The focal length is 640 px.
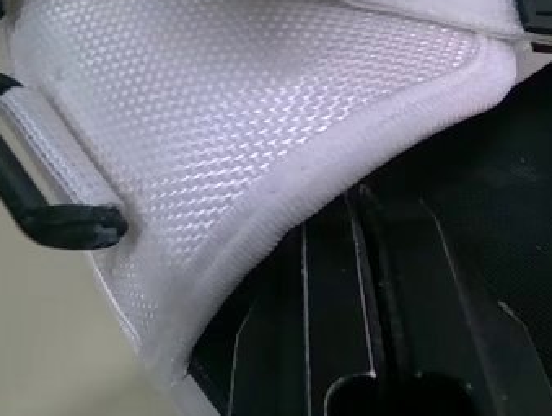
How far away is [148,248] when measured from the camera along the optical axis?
0.085 meters

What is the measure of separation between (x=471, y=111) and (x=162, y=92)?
0.135ft

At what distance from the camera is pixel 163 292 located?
8.5cm

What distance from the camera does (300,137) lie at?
0.254ft

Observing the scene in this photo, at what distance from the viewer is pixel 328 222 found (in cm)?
7.6

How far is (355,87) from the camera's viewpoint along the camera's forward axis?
0.263ft

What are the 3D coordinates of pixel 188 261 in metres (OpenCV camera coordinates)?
(-0.011, 0.007, 0.081)

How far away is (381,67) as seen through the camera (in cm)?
8.1

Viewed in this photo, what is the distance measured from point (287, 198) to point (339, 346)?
2.0 centimetres

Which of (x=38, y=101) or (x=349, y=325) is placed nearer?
(x=349, y=325)

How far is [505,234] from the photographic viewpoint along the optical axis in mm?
95

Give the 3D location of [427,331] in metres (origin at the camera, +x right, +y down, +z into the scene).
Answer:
(0.015, 0.012, 0.063)

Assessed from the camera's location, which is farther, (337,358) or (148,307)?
(148,307)

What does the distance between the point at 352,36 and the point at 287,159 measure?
2.0 cm

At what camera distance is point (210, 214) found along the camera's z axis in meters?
0.079

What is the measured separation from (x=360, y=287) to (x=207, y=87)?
0.034 meters

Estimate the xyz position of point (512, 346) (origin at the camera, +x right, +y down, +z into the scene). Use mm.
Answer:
(24, 14, 65)

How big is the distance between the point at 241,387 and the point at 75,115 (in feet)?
0.158

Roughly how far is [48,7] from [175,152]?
0.112 feet

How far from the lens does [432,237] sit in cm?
7.2
